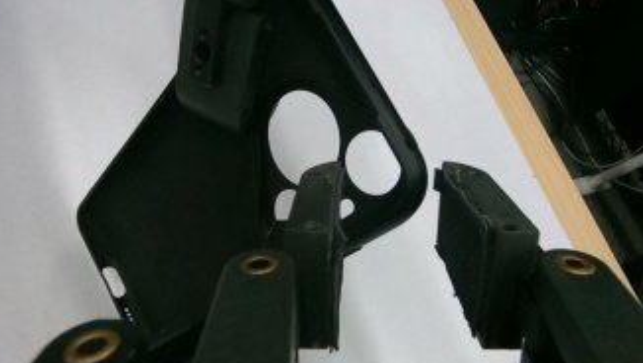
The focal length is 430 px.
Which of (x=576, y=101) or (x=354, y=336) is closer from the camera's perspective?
(x=354, y=336)

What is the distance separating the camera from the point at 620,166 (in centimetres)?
147.1

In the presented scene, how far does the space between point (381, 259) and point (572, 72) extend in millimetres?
1795

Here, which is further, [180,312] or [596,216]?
[596,216]

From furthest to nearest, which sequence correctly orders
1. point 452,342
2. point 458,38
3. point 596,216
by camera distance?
point 596,216
point 458,38
point 452,342

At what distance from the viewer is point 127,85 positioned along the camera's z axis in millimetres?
269

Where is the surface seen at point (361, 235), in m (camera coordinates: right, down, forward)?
(0.011, 0.015, 0.117)

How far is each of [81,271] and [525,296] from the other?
0.211 metres

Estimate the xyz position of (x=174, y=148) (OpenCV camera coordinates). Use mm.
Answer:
(-51, -12, 155)

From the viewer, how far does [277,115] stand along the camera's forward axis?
1.008 ft

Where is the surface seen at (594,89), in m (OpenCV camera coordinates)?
(1.049, -0.352, 1.551)

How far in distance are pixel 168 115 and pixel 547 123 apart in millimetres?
1793

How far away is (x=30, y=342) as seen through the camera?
7.82 inches

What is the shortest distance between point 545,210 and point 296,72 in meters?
0.354

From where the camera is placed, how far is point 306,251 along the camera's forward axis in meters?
0.076

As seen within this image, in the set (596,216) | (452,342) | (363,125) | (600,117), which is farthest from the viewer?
(600,117)

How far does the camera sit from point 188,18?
11.8 centimetres

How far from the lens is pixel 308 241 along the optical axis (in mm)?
76

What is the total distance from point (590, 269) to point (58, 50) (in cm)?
29.1

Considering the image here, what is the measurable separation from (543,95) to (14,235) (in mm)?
1902

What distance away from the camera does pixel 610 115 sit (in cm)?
173.5

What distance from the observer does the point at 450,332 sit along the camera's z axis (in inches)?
11.49

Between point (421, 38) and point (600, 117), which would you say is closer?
point (421, 38)
